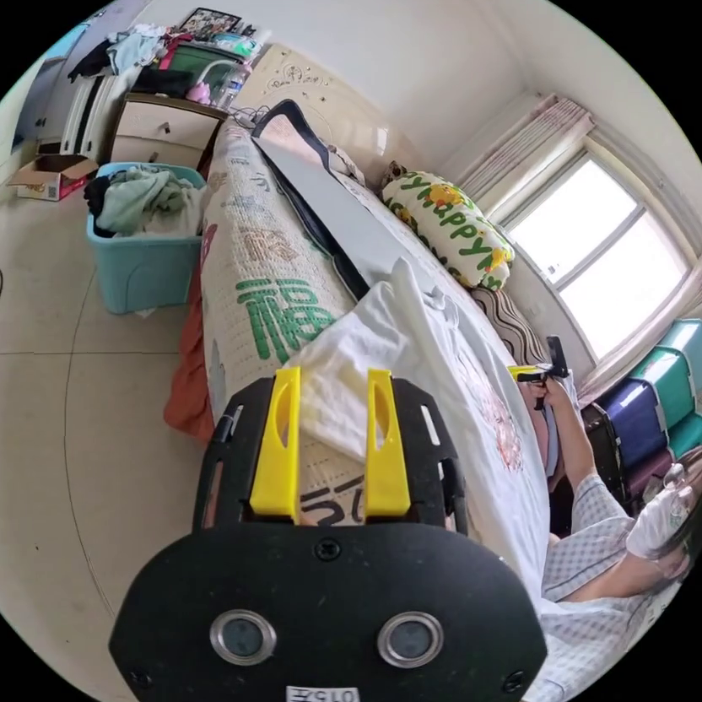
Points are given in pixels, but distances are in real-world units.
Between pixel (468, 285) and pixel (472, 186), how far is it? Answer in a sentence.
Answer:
That's roughly 1.17 m.
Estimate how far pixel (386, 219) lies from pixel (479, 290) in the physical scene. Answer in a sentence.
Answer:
They're about 0.91 m apart.
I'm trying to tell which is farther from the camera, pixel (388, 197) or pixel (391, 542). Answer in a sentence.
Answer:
Pixel (388, 197) is deeper.
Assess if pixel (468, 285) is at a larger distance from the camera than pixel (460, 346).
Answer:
yes
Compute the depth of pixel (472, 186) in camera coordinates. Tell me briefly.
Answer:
Close to 1.81 m.
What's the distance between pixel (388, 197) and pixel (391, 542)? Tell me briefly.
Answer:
Looks like 1.97 m.
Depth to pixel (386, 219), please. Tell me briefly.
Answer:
Depth: 1.15 m.
